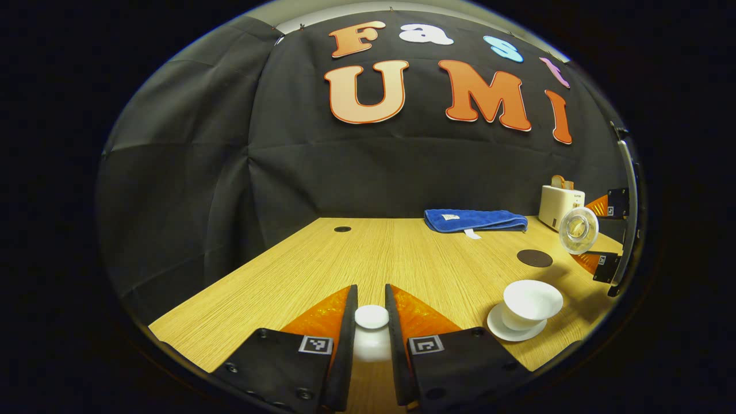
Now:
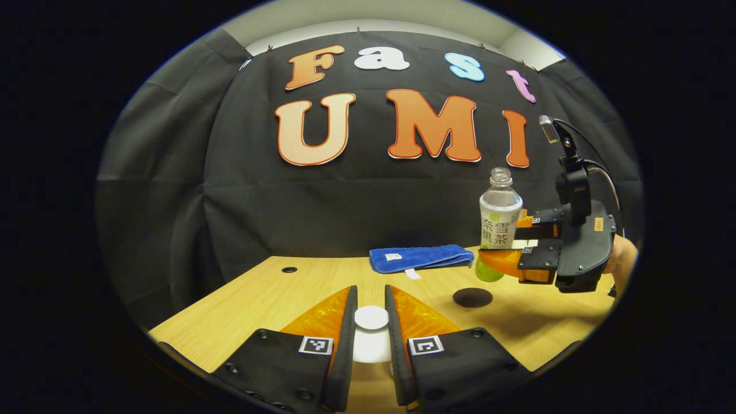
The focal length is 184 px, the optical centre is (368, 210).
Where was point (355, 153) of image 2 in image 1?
[412, 113]
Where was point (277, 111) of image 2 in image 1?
[326, 76]
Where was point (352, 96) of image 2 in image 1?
[405, 63]
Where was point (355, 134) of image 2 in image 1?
[412, 96]
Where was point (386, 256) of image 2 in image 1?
[443, 216]
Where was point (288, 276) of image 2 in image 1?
[342, 235]
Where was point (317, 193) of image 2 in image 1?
[374, 151]
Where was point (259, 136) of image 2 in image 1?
[309, 97]
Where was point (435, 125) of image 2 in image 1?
[488, 93]
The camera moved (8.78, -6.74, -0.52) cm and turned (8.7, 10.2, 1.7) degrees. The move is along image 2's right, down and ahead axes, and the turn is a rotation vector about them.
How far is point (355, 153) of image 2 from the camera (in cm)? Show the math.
In image 1: (412, 113)
Lens distortion: too large to triangulate
Depth by eye ≈ 61.5 cm
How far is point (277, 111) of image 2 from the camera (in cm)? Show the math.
In image 1: (326, 76)
Lens distortion: too large to triangulate
Depth by eye ≈ 59.2 cm
